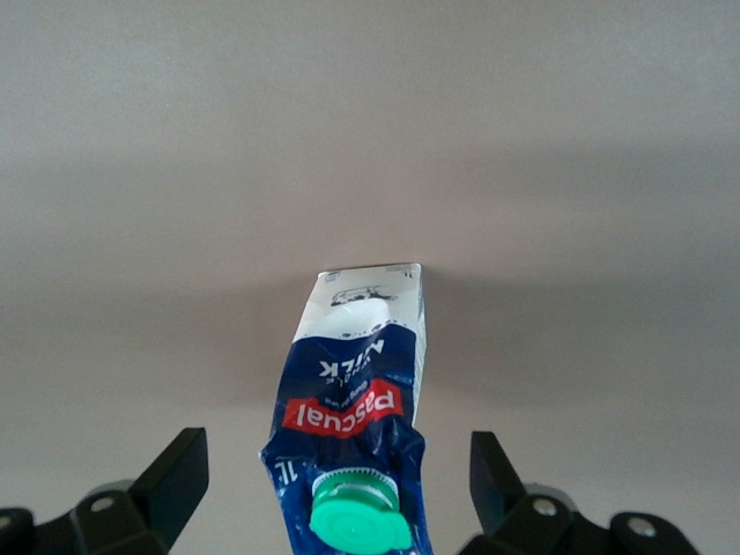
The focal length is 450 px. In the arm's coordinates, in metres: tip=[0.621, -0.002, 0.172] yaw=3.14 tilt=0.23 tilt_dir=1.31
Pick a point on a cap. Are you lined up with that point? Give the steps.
Cap: at (360, 516)
Spot straight below the gripper: (343, 442)
Error right in the picture ~ 0.008 m
Error up in the picture ~ -0.012 m
Picture right, in the arm's axes = (cos(yaw), sin(yaw)) = (cos(3.14), sin(3.14)) = (-1.000, 0.002)
Picture up, in the arm's axes = (-sin(yaw), cos(yaw)) = (-0.002, -1.000)
Move = error right * picture right + error up * picture up = 0.008 * (-1.000, 0.002) + (-0.012) * (-0.002, -1.000) = (-0.008, 0.012) m
Goal = tip + move = (0.621, -0.002) + (-0.008, 0.012) = (0.613, 0.010) m
Distance to move = sqrt((-0.008)**2 + 0.012**2) = 0.014 m
Lined up (within 0.02 m)? 0.014 < 0.02, so yes
